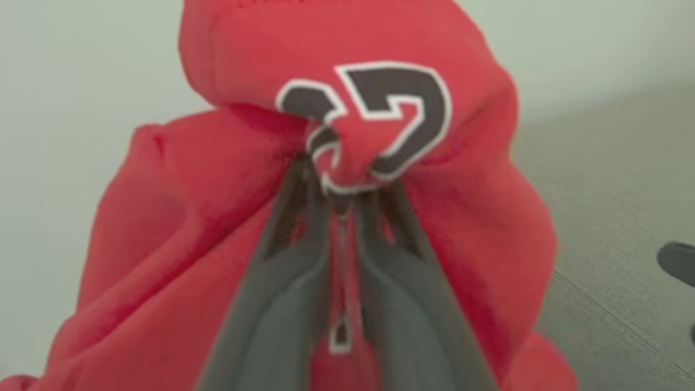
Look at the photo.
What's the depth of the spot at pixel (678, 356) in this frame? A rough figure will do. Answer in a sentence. The spot at pixel (678, 356) appears at a camera distance of 45 centimeters.
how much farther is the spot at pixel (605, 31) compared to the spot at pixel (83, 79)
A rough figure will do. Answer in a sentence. From the viewpoint, the spot at pixel (605, 31) is farther than the spot at pixel (83, 79) by approximately 42 centimeters.
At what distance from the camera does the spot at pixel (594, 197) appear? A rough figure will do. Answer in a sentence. The spot at pixel (594, 197) lies at roughly 57 centimeters from the camera.
